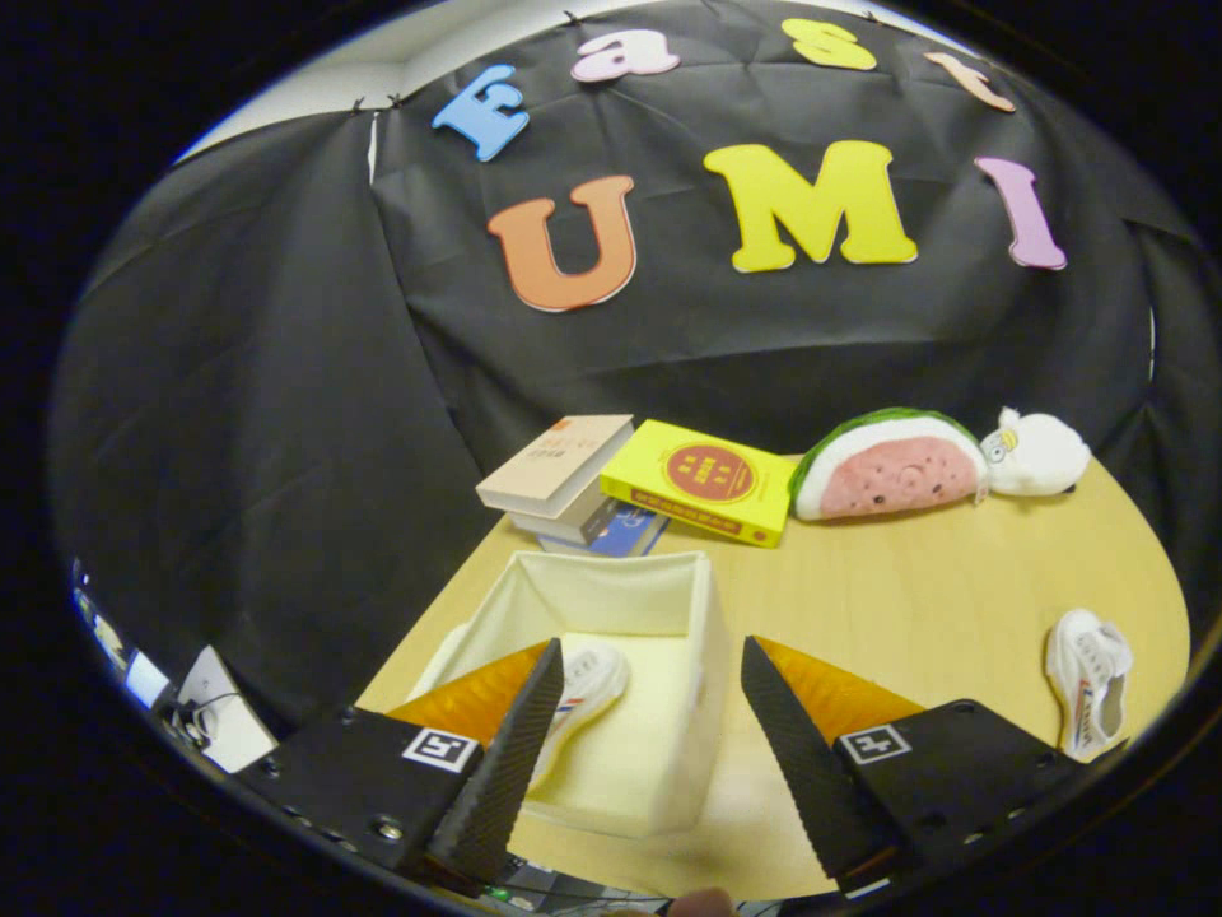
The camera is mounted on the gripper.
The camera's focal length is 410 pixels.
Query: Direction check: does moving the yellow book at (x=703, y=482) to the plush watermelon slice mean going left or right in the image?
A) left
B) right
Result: B
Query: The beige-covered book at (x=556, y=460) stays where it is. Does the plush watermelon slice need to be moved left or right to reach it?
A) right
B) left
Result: B
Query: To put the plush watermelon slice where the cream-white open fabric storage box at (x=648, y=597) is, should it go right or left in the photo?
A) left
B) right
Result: A
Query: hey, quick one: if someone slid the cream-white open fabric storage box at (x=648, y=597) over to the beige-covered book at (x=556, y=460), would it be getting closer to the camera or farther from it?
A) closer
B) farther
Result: B
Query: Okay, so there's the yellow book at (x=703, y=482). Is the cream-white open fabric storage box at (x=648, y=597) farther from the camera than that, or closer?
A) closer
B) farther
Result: A
